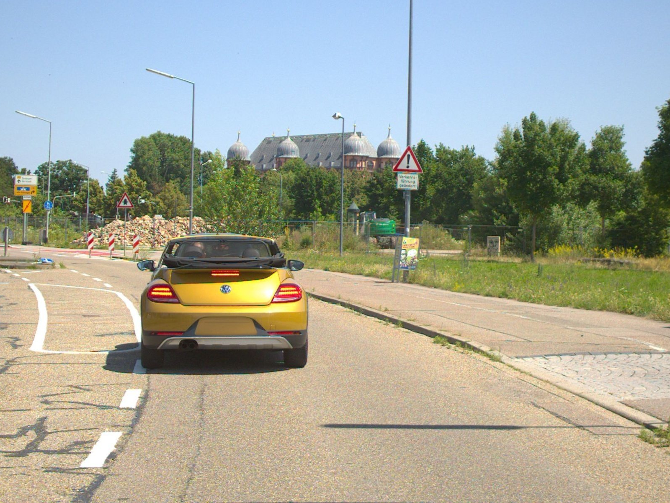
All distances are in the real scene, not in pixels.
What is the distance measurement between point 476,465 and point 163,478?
2.01m

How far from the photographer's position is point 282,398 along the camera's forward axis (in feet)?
44.2

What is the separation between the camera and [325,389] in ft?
45.5

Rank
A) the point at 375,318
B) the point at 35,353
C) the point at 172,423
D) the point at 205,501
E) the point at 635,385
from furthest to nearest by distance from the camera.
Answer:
the point at 375,318, the point at 35,353, the point at 635,385, the point at 172,423, the point at 205,501

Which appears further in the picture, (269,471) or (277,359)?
(277,359)

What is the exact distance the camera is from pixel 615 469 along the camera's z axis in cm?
936

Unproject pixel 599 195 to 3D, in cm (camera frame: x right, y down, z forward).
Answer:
(1414, -298, 7704)

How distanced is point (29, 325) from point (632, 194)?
5754 centimetres

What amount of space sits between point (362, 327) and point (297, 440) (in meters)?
11.9

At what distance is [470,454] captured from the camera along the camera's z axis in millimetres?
9958

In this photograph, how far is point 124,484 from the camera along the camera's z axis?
8597 mm

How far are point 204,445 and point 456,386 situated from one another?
4.51 metres

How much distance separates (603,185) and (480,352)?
60.5 m

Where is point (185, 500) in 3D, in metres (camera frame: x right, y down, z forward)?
(-0.86, 1.42, 8.23)

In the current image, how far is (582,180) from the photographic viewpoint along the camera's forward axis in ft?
218

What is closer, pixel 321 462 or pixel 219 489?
pixel 219 489

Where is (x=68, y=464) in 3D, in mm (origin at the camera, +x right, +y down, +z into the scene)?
(-1757, 1393, 9434)

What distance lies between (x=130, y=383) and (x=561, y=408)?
4395 mm

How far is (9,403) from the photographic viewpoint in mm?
12650

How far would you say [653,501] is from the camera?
828 cm

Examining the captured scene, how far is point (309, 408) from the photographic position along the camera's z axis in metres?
12.3

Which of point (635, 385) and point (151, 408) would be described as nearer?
point (151, 408)

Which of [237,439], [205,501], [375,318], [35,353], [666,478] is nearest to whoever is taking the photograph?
[205,501]
